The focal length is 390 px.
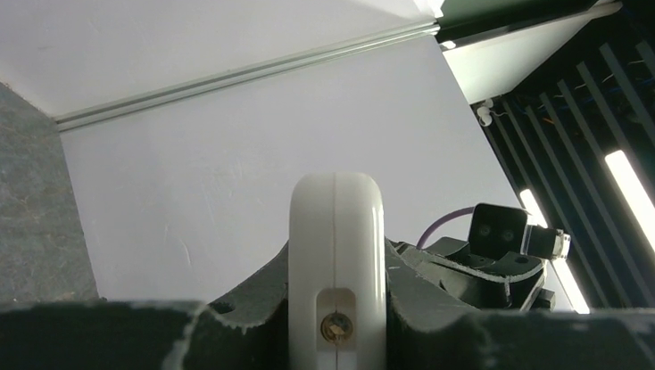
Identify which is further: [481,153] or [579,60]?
[579,60]

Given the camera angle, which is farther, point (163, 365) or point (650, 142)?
point (650, 142)

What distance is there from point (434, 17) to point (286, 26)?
0.42 m

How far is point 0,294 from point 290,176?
536 mm

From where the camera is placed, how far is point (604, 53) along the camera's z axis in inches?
68.35

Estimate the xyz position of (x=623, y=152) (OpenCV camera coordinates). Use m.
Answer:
(1.443, -0.161, 1.803)

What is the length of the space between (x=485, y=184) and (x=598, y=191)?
152.4 centimetres

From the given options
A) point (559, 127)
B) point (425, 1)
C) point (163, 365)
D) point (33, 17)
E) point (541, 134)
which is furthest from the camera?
point (541, 134)

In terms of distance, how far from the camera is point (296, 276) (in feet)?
0.24

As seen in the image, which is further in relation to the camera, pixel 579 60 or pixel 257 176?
pixel 579 60

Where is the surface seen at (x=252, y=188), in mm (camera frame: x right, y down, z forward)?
(-168, 8, 871)

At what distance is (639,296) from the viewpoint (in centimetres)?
198.0

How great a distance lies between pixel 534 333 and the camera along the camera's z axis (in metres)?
0.03

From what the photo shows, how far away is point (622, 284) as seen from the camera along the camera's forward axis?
6.703 ft

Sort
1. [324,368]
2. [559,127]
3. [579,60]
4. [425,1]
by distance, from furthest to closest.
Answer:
[559,127] → [579,60] → [425,1] → [324,368]

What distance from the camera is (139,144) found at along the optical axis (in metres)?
0.87

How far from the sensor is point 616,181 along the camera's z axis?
1860 mm

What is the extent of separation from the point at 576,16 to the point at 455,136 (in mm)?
1191

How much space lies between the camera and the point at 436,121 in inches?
37.90

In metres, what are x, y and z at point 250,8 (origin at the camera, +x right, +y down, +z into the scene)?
(-0.149, -0.344, 0.752)

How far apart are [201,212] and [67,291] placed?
281 millimetres

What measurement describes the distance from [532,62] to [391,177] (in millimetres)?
1573

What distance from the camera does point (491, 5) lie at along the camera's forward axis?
4.717 ft
